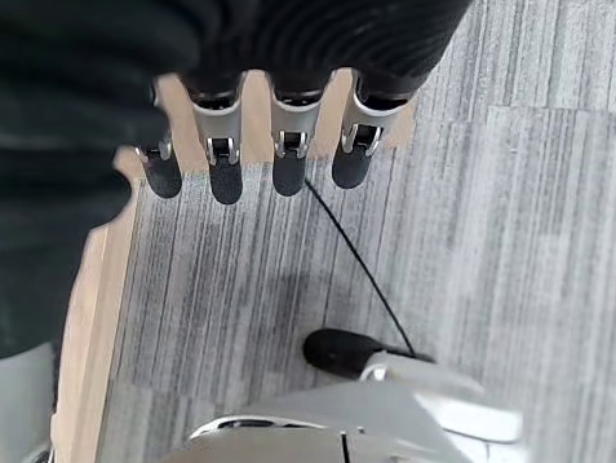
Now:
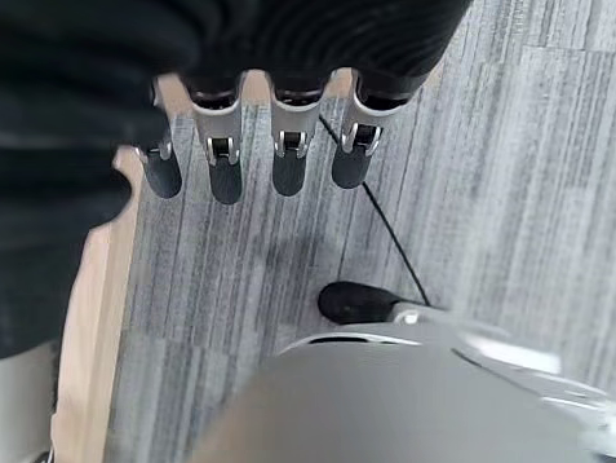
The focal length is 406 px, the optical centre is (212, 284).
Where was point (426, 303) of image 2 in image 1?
[409, 350]
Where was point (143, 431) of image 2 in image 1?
out of view
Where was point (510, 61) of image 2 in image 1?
[477, 119]
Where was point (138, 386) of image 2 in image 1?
[125, 437]
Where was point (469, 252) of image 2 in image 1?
[450, 299]
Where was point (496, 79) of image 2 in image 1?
[465, 136]
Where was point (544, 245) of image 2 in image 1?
[522, 291]
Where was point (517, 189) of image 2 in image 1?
[491, 238]
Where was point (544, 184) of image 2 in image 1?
[517, 233]
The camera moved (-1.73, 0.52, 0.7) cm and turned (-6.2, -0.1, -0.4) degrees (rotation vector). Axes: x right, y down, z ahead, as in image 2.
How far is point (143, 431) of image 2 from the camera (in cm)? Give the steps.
Same point in image 1: out of view, so can't triangulate
Depth ≈ 62.1 cm
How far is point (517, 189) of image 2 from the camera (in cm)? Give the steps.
Same point in image 1: (491, 238)
Lens distortion: small
Without the rotation = (491, 238) rotated by (6.2, 0.1, 0.4) degrees = (498, 195)
Disparity in x = 498 - 517 = -19 px
Pixels from centre = 498 - 212 = 286 px
Depth = (focal length * move right - pixels from centre * move ahead) / disparity = (406 * (-1.73) - 286 * 0.7) / (-19) = (-702.38 - 200.2) / (-19) = -902.58 / (-19) = 47.5 cm
